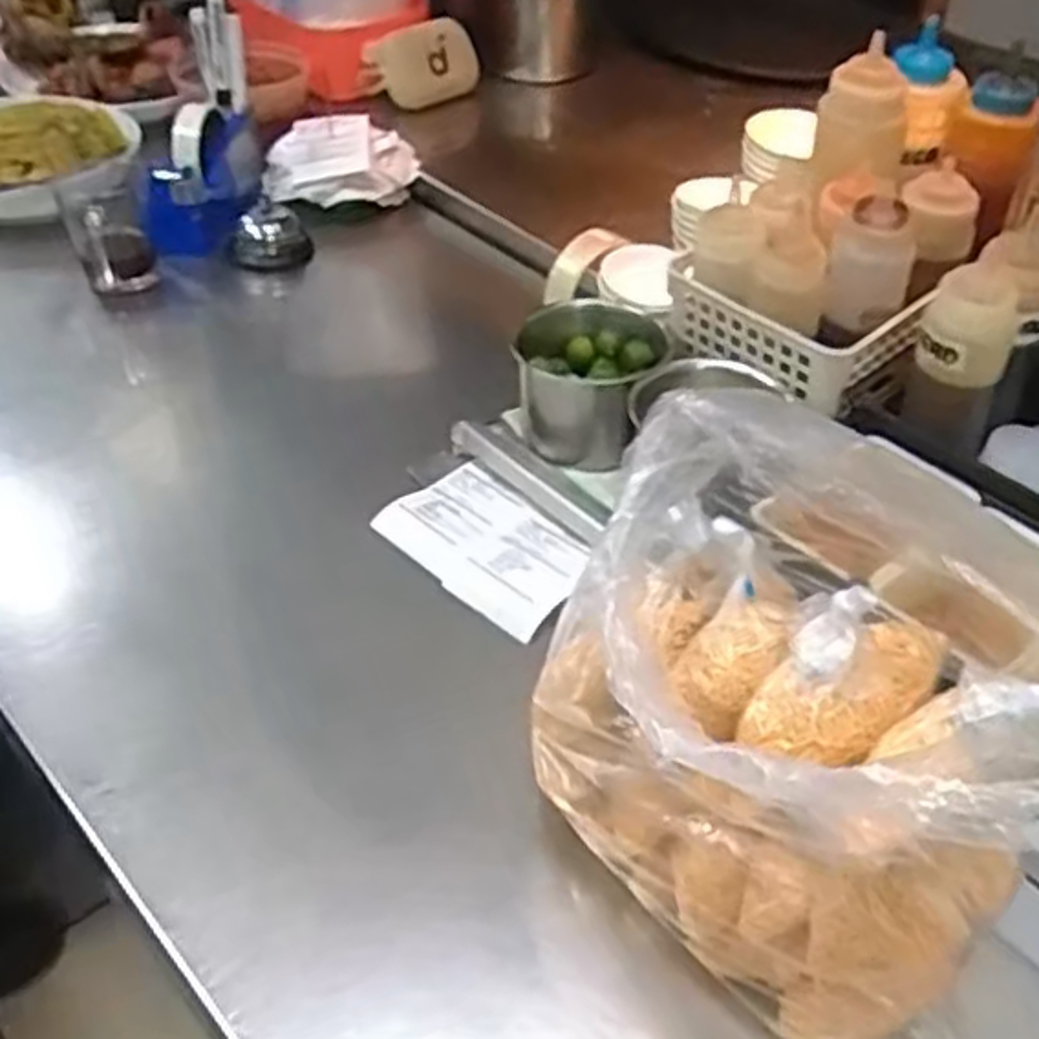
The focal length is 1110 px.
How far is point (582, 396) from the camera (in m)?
0.814
